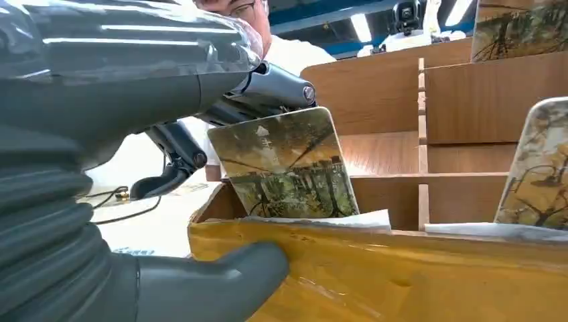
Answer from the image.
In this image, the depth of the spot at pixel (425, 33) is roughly 1.85 meters.
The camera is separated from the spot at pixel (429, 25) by 1.87 meters.
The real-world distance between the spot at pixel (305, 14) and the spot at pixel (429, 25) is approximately 2.65 meters.
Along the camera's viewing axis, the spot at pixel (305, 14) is 4.13 meters out.
